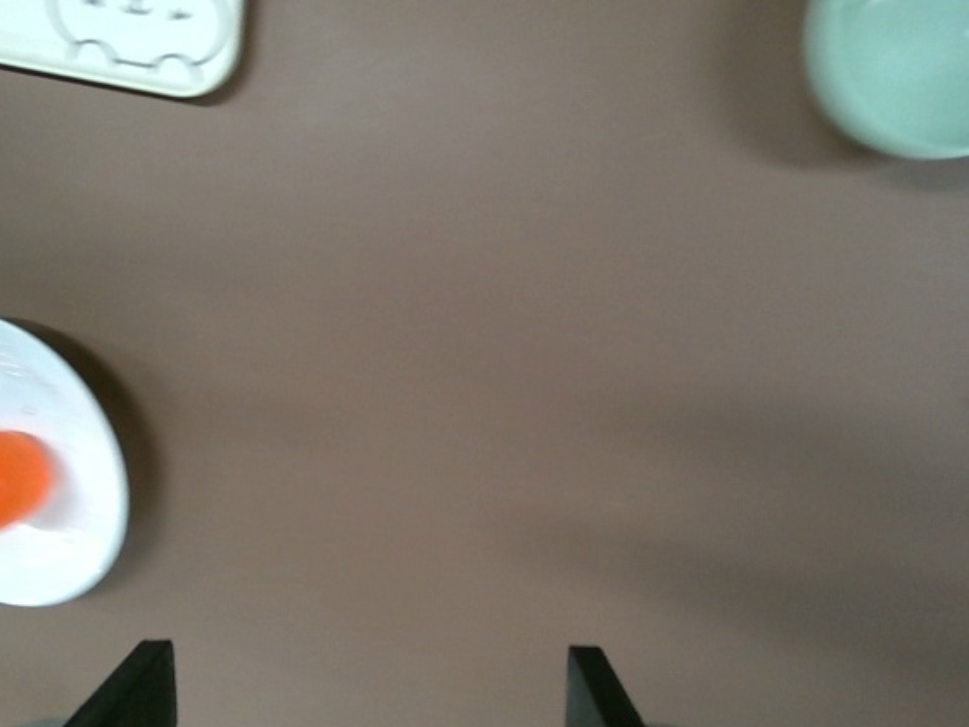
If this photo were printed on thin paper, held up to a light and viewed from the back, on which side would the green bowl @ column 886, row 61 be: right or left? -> left
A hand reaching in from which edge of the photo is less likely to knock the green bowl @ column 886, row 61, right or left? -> left
